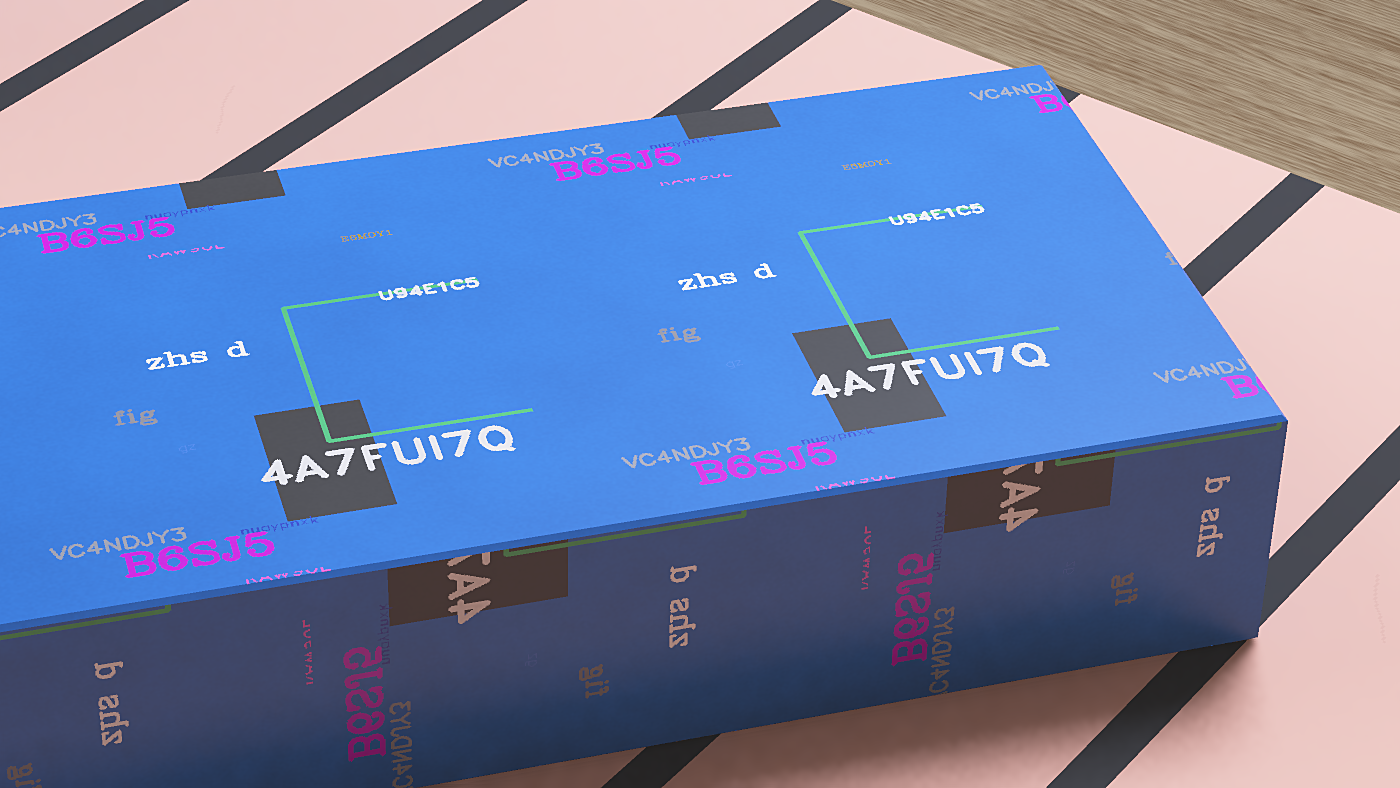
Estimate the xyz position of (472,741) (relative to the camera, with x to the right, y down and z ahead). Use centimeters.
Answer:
(-3.5, 5.3, 56.6)

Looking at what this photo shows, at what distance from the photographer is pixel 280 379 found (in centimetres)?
57.8

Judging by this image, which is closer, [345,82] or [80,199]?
[80,199]

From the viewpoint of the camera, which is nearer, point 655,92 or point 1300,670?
point 1300,670

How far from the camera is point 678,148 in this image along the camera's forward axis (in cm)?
63.4

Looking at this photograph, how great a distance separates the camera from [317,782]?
56.2 cm

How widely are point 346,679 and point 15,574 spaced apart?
5.1 centimetres

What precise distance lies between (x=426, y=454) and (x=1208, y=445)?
4.74 inches

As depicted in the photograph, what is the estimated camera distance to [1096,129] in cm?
72.7

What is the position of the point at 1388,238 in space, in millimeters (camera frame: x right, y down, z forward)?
(129, -29, 698)

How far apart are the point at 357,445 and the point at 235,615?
0.126ft

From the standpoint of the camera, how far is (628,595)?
55.8 centimetres

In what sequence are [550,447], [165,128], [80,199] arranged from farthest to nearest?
[165,128], [80,199], [550,447]

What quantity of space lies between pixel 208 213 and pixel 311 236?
0.019 m

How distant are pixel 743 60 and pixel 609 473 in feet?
0.664

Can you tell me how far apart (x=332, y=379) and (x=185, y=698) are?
0.197 ft

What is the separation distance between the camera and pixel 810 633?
57.3 cm

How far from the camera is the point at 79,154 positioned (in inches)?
28.06

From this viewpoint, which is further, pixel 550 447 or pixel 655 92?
pixel 655 92

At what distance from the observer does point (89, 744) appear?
1.790 ft

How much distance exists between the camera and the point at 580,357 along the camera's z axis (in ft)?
1.917

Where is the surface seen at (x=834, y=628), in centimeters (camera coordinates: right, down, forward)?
(2.1, 3.6, 57.4)

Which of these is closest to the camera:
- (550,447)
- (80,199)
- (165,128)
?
(550,447)
